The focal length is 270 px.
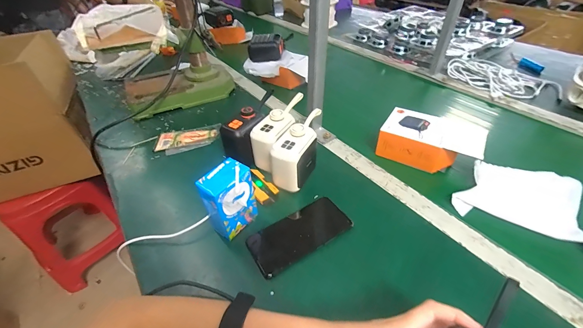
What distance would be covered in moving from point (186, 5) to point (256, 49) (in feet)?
0.658

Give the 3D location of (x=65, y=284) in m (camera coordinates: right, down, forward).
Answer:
(-0.953, 0.507, 1.130)

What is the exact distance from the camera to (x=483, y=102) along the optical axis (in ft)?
2.314

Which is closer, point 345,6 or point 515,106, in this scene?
point 515,106

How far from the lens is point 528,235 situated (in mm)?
468

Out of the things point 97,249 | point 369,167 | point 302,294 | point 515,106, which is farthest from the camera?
point 97,249

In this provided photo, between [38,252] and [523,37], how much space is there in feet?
8.784

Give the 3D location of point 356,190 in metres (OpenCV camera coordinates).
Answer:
(0.116, 0.047, 0.476)

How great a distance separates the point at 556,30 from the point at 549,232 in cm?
160.4

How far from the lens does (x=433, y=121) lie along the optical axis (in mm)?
529

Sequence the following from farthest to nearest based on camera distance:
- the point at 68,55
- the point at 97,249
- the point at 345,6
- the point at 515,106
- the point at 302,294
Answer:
the point at 345,6 > the point at 97,249 > the point at 68,55 > the point at 515,106 > the point at 302,294

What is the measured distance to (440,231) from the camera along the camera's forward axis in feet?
1.342

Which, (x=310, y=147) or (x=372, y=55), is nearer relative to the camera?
(x=310, y=147)

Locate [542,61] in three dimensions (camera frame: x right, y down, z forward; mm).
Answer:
(781, -319, 834)

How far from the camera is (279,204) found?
46.2 cm

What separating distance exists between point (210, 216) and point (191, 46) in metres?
0.508

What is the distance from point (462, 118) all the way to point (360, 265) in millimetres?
602

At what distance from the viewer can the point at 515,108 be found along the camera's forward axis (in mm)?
661

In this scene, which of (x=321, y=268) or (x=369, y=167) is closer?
(x=321, y=268)

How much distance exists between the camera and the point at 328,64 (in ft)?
4.401

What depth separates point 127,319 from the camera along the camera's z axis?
0.268m

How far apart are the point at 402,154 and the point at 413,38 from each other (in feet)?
1.977

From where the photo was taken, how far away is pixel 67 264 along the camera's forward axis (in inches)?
44.51
